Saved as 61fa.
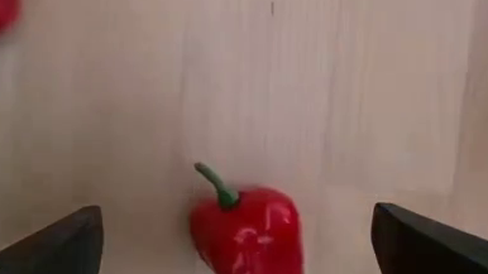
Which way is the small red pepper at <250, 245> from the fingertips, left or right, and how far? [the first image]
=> Around 0.2 inches to the right.
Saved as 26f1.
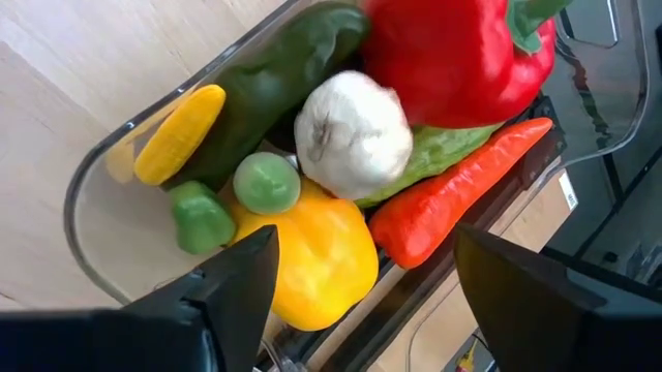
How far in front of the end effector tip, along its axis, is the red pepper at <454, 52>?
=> 1.3 inches.
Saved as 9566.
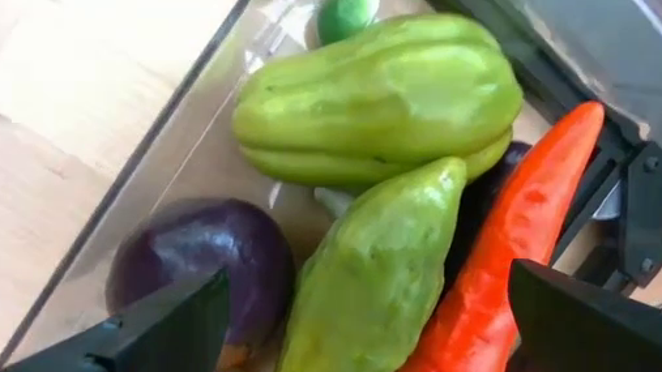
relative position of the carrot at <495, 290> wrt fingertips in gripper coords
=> I'd say 2.0 inches to the right, 0.9 inches down and 1.4 inches forward.
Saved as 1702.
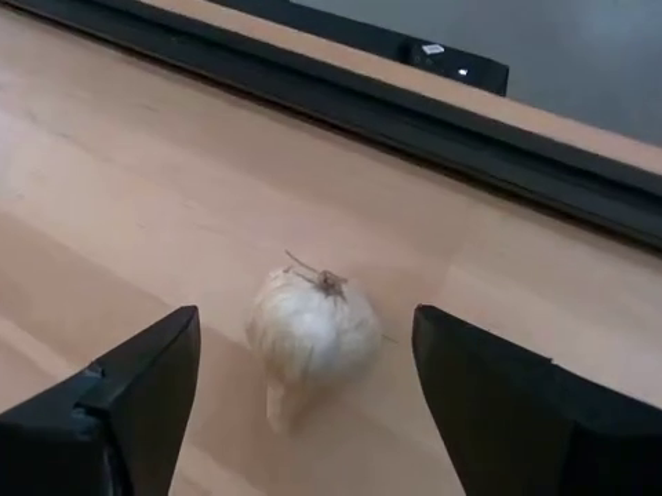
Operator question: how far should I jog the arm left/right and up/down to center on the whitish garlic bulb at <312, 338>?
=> 0.2 inches to the right and 0.9 inches down in the gripper's frame.
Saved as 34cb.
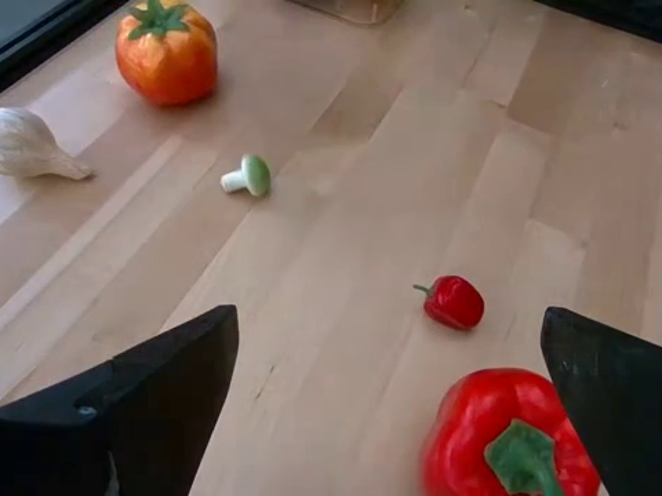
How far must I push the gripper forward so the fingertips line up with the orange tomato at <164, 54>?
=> Roughly 10.3 inches ahead of the tips.
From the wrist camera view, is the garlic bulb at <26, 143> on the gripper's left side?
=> Yep.
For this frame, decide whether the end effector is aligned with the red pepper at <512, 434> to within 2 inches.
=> Nope.
